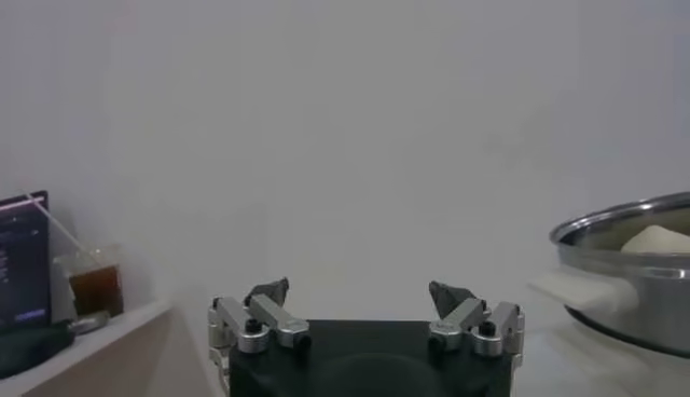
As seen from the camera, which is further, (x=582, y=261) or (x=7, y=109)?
(x=7, y=109)

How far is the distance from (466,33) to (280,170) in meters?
0.405

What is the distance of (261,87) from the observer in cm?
63.9

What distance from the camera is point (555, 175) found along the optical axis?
0.615 metres

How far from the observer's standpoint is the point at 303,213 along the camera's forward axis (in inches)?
25.62

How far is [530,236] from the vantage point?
62.8cm

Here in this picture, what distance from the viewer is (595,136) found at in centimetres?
60.5

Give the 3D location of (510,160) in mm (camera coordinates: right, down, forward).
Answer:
(287, -70, 619)

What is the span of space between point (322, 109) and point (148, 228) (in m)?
0.398

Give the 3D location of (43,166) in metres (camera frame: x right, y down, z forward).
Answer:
(-0.579, -0.064, 0.671)

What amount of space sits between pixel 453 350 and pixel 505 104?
56.9 cm

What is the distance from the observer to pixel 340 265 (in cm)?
65.5

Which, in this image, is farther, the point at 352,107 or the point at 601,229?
the point at 352,107

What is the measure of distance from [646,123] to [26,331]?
977 millimetres

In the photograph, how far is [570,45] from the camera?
0.602 meters

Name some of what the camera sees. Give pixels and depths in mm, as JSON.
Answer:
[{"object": "steamer", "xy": [635, 259], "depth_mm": 265}]

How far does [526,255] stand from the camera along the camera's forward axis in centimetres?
63.1

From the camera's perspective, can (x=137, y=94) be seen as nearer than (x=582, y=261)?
No
